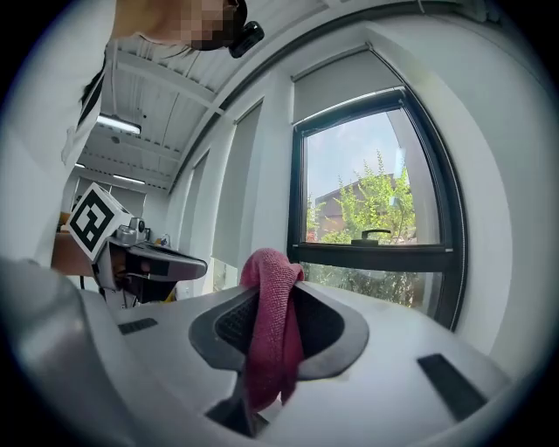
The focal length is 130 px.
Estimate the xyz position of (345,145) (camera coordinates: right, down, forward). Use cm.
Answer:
(38.3, -45.0, 69.4)

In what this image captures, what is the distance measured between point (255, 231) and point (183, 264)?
38.0 centimetres

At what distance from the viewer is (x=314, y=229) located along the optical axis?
2.493 ft

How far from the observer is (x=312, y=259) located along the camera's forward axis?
2.087 feet

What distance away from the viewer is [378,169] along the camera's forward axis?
1.882 ft

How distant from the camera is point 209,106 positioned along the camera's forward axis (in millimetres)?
1277

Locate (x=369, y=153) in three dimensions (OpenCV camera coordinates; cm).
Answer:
(48.3, -36.6, 60.5)

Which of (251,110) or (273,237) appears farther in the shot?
(251,110)

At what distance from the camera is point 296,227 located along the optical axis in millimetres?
707

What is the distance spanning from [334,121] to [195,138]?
93.35 inches

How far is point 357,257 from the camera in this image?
1.645 feet

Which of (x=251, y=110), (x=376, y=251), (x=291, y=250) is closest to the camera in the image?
(x=376, y=251)

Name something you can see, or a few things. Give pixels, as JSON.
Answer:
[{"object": "pink cloth", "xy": [269, 340]}]

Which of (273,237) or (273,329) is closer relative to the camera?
(273,329)

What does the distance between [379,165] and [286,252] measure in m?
0.68

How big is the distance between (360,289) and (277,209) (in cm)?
55.8

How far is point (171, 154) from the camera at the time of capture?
245.4cm

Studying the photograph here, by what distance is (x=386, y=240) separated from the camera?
0.49 meters
